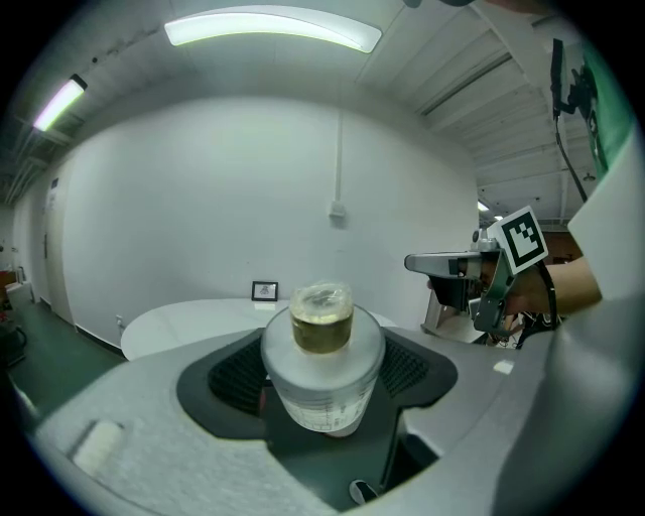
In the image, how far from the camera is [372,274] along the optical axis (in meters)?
1.046

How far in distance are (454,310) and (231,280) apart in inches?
81.51

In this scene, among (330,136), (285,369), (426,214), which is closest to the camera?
(285,369)

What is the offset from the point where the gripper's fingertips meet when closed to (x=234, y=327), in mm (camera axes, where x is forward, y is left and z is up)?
(443, 379, -246)

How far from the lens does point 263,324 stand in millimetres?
616

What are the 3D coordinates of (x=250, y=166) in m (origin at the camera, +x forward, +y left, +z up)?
(0.799, 0.440, 0.546)

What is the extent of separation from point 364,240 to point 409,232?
42.7cm

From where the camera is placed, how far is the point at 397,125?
102.9cm

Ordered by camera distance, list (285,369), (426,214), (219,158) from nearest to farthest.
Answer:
1. (285,369)
2. (219,158)
3. (426,214)

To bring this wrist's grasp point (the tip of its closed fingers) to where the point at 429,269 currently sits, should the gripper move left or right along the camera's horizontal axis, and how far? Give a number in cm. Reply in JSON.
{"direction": "right", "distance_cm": 13.7}

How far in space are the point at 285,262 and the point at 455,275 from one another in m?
0.838

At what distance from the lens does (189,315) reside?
546mm

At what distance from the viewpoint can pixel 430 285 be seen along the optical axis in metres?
0.214

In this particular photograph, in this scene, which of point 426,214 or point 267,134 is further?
point 426,214

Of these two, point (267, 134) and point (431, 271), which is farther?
point (267, 134)

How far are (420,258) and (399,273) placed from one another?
1.036m

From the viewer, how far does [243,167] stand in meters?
0.789

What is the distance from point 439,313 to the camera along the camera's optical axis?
1.121m

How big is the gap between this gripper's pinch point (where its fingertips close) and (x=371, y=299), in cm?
104.7

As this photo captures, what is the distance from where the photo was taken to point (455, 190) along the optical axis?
1.251 meters

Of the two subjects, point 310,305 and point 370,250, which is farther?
point 370,250

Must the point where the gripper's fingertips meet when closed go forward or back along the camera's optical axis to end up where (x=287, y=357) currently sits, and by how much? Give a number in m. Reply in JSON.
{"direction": "back", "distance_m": 0.044}

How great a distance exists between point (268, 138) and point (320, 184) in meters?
0.467

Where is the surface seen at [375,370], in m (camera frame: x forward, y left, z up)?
(0.064, -0.027, -0.058)

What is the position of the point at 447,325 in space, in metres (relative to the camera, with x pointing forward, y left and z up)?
(1.180, -1.244, -0.686)

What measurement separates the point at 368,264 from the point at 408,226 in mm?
474

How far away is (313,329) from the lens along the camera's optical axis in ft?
0.199
